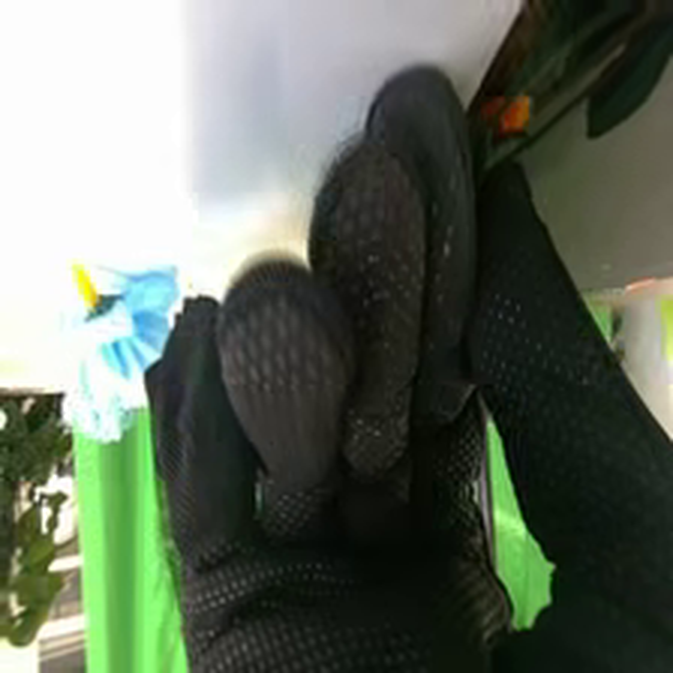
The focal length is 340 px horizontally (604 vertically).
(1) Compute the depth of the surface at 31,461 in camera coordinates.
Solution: Roughly 2.286m.
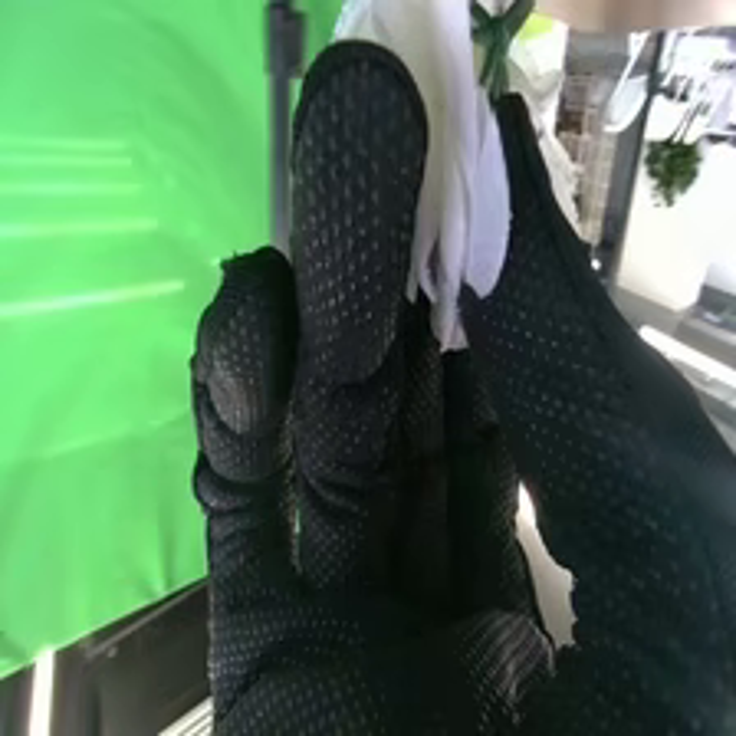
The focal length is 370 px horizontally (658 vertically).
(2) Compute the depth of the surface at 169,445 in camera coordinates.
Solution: Roughly 1.067m.
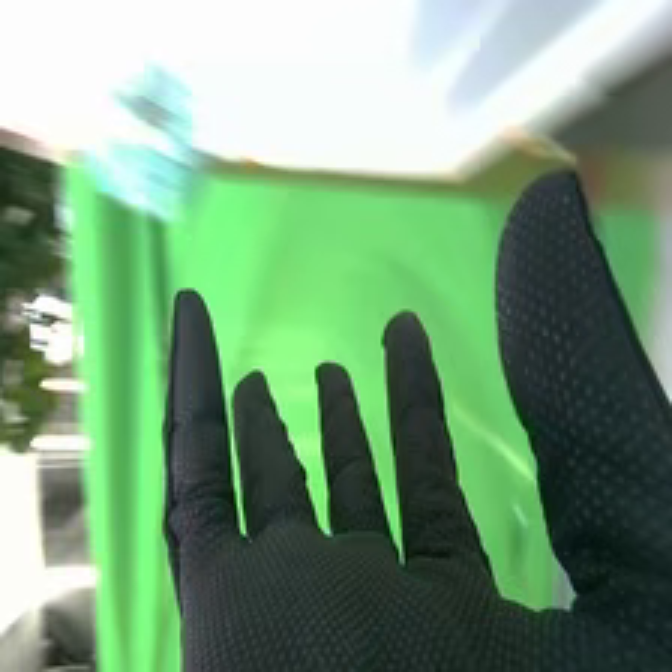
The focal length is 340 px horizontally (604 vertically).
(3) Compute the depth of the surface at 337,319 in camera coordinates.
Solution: Roughly 1.091m.
